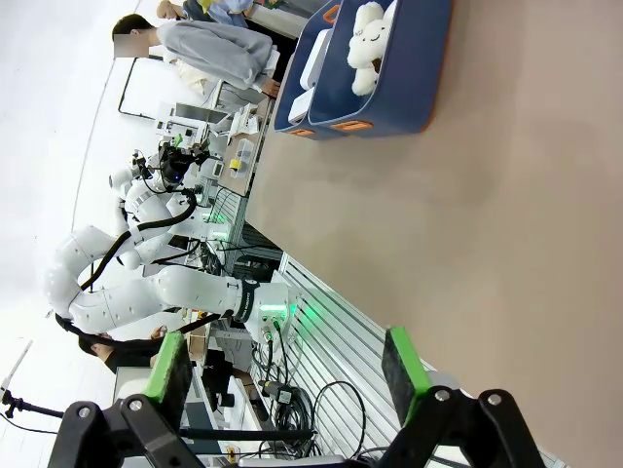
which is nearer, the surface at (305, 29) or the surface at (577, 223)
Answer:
the surface at (577, 223)
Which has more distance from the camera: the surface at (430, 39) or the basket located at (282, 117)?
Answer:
the basket located at (282, 117)
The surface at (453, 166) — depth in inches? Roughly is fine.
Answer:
about 15 in
